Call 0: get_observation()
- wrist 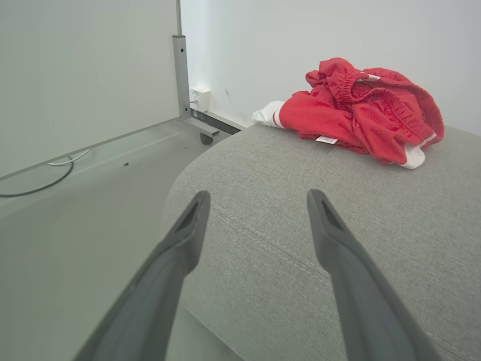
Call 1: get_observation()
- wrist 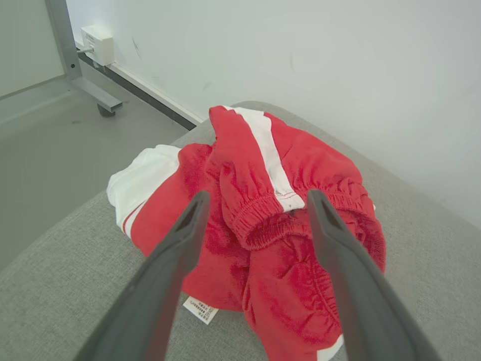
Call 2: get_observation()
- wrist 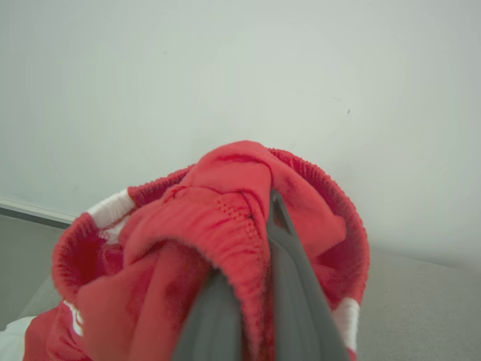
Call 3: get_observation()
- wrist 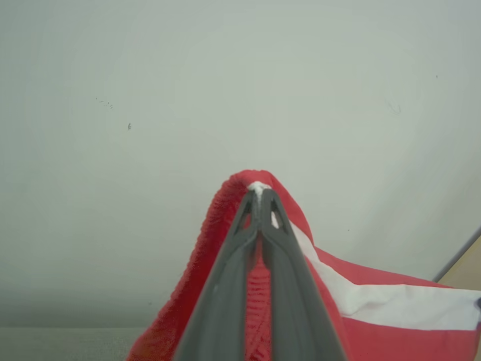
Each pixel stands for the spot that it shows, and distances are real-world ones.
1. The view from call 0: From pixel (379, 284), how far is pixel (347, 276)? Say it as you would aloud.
Nine millimetres
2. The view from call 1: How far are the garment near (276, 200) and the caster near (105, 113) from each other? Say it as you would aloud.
Eight hundred seventeen millimetres
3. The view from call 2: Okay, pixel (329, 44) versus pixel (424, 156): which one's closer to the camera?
Pixel (329, 44)
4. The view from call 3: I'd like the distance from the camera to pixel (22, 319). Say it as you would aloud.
Three hundred eighty-six millimetres
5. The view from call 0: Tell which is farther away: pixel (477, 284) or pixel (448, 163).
Pixel (448, 163)
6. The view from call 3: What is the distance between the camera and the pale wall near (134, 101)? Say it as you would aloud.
Three hundred twenty-nine millimetres
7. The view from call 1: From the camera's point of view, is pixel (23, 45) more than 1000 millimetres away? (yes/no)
No
